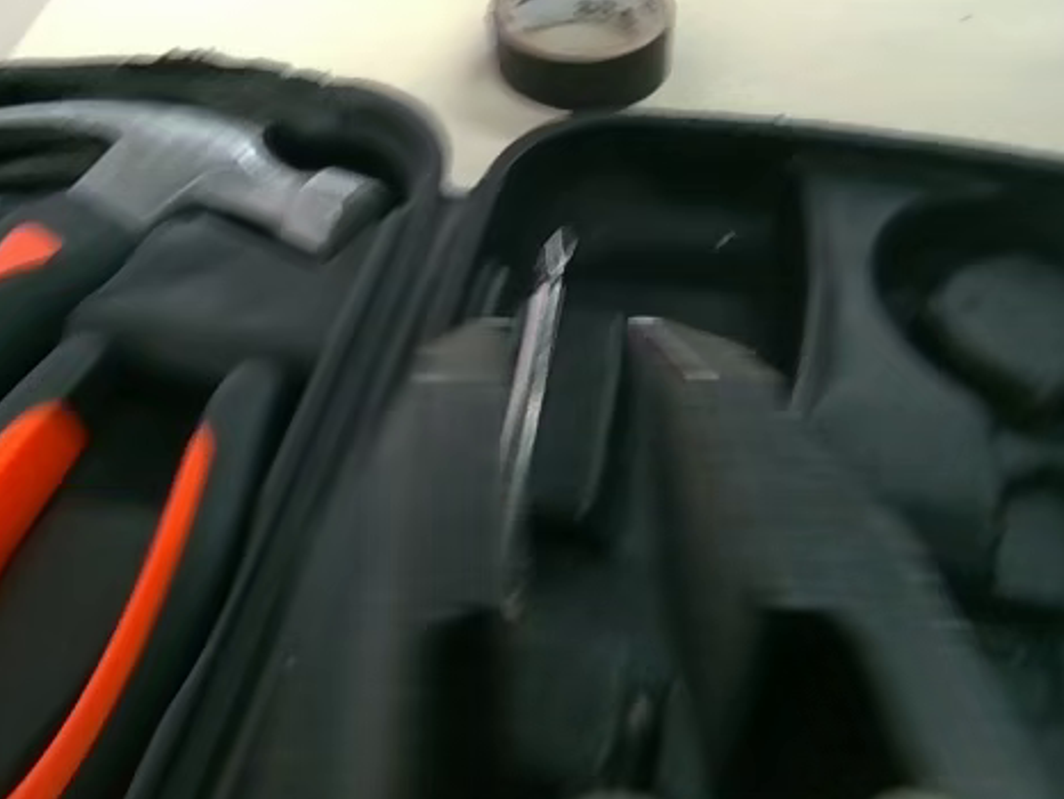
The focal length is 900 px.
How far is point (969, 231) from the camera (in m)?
0.175
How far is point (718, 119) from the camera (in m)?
0.190
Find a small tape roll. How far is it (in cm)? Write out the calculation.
Location: (583, 28)
Edges: (494, 35), (670, 35)
Apparent size = 670 - 494 = 176 px
Real size ≈ 4.8 cm
Distance from the camera = focal length · real size / apparent size = 900 · 4.8 / 176 = 24.5 cm
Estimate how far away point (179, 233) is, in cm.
18.0
